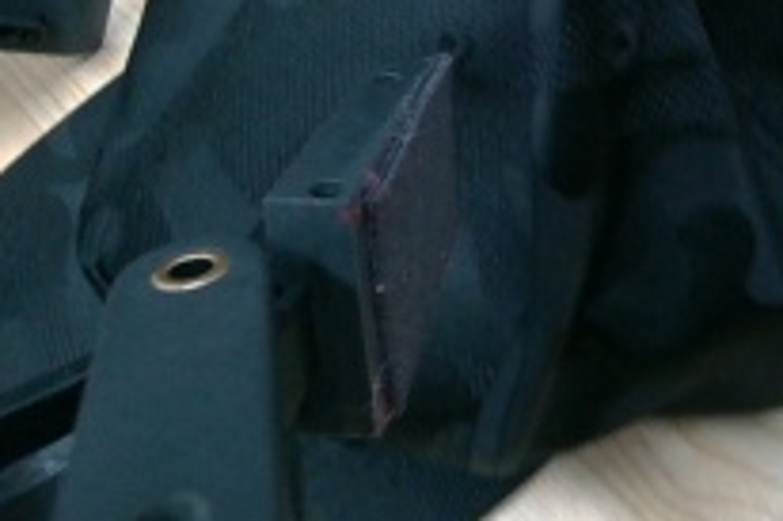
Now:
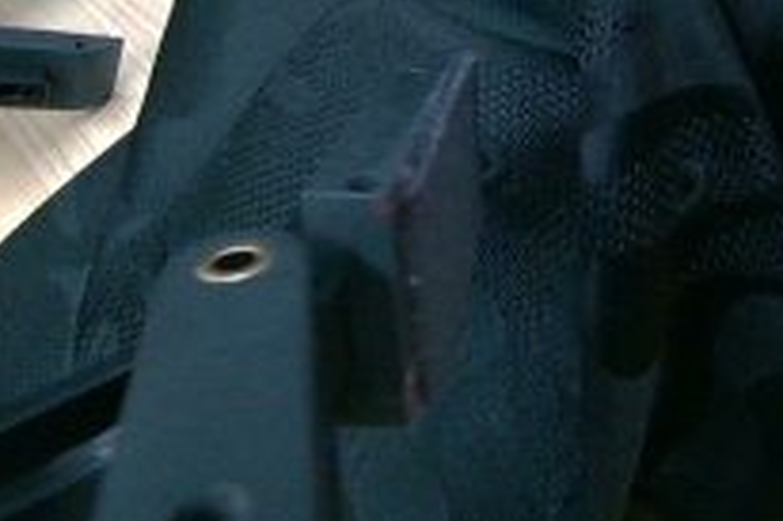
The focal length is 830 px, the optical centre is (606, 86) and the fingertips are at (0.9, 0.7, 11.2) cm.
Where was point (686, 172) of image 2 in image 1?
[620, 32]
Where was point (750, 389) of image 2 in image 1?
[678, 221]
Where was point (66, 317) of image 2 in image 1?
[67, 218]
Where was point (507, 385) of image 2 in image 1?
[469, 236]
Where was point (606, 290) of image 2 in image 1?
[552, 123]
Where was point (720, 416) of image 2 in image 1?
[651, 246]
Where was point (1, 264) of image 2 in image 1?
[1, 187]
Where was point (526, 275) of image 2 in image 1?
[487, 145]
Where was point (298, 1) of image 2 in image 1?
out of view
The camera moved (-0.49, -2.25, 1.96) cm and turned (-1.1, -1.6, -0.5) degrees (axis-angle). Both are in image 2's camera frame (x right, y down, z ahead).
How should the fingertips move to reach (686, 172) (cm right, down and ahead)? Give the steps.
Match in image 1: (620, 32)
Lens distortion: small
Without the rotation = (620, 32) rotated by (1.1, 1.6, 0.5) degrees = (644, 16)
Parallax in y = 16 - 172 = -156 px
Pixels from centre = 16 - 86 = -70 px
Depth = (focal length · move down - pixels from centre · move ahead) / parallax = (830 · (-2.25) - (-70) · 1.96) / (-156) = (-1867.5 - (-137.2)) / (-156) = -1730.3 / (-156) = 11.1 cm
Right of the camera = (x - centre x) · depth / focal length = (686 - 606) · 11.1 / 830 = 1.1 cm
Down from the camera = (y - centre y) · depth / focal length = (172 - 86) · 11.1 / 830 = 1.2 cm
Offset = (right, down, depth) - fingertips = (1.1, 1.2, 11.1) - (0.9, 0.7, 11.2) = (0.2, 0.5, -0.1) cm
Would closing now pinch that exact spot? yes
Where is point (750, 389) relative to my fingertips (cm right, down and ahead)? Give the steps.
Match in image 1: (678, 221)
Lens distortion: small
Without the rotation = (678, 221) rotated by (1.1, 1.6, 0.5) degrees = (700, 206)
Parallax in y = 206 - 389 = -183 px
Pixels from centre = 206 - 86 = 120 px
Depth = (focal length · move down - pixels from centre · move ahead) / parallax = (830 · (-2.25) - 120 · 1.96) / (-183) = (-1867.5 - 235.2) / (-183) = -2102.7 / (-183) = 11.5 cm
Right of the camera = (x - centre x) · depth / focal length = (750 - 606) · 11.5 / 830 = 2.0 cm
Down from the camera = (y - centre y) · depth / focal length = (389 - 86) · 11.5 / 830 = 4.2 cm
Offset = (right, down, depth) - fingertips = (2.0, 4.2, 11.5) - (0.9, 0.7, 11.2) = (1.1, 3.5, 0.3) cm
Would closing now pinch that exact spot? no
